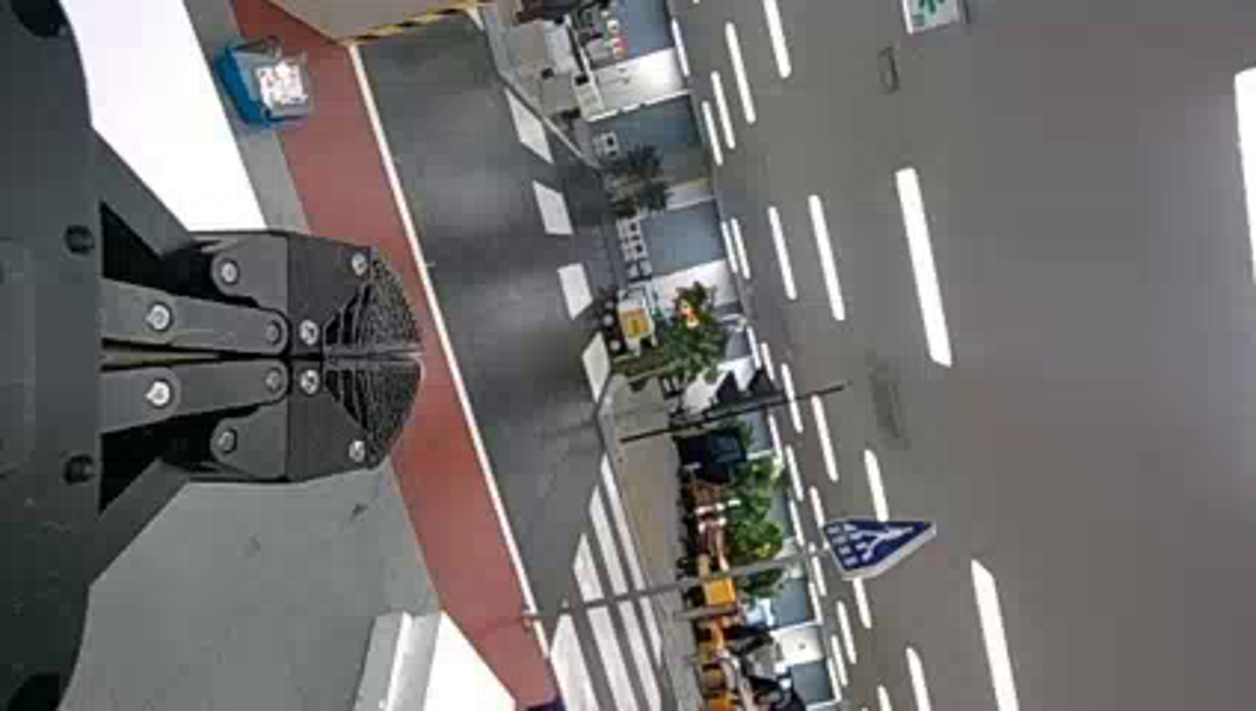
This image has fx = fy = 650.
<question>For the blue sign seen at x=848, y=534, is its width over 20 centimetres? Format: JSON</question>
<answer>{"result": true}</answer>
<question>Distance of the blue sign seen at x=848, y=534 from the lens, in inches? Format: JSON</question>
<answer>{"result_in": 123.5}</answer>
